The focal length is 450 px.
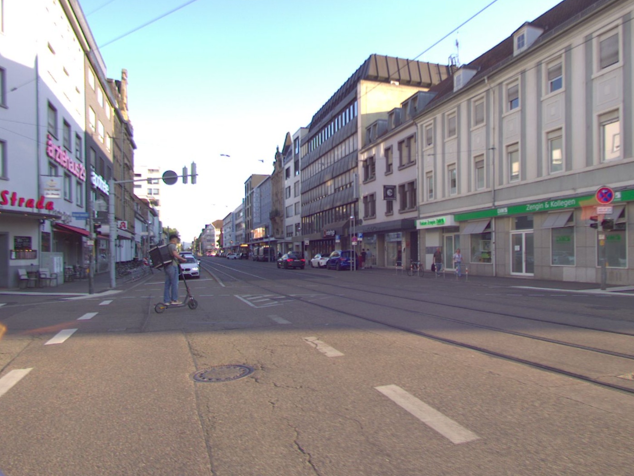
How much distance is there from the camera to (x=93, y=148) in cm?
3691

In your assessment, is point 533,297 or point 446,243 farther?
point 446,243

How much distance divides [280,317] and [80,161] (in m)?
29.0

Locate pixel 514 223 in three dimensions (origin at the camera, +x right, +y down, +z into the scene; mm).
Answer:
(10862, -755, 24076)

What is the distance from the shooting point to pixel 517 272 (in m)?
23.3

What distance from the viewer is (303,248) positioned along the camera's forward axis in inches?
2653

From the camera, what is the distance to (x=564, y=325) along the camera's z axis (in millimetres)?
7574

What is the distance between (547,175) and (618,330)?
15946 mm

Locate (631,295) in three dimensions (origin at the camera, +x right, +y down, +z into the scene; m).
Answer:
(9.65, 1.72, 13.13)

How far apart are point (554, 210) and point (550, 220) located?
54cm

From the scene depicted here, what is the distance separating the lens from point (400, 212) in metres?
36.2

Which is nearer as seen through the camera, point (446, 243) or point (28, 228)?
point (28, 228)

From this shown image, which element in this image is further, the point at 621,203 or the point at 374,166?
the point at 374,166

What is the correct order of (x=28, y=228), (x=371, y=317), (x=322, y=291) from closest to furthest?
(x=371, y=317), (x=322, y=291), (x=28, y=228)

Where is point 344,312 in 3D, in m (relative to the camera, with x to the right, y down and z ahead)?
(0.63, 1.63, 10.02)

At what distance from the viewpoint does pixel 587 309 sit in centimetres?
970

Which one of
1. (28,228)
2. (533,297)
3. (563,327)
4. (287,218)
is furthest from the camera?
(287,218)

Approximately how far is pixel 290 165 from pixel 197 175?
166 feet

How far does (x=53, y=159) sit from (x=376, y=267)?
83.7 ft

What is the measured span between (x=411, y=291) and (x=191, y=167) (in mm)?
14026

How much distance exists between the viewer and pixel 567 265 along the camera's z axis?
19.8 m

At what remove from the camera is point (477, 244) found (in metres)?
27.1

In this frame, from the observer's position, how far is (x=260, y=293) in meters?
16.0
